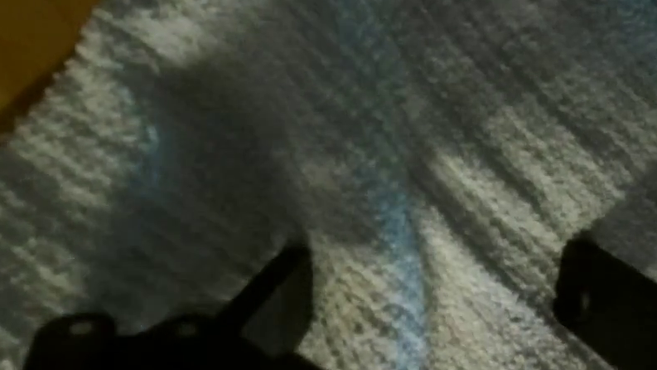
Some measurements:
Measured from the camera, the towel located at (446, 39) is 14.1 cm away.
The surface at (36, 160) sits 14.0 cm from the camera.
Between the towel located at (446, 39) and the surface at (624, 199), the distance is 6.0 cm.
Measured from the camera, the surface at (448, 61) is 14.2 cm away.
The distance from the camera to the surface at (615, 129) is 14.7 cm.
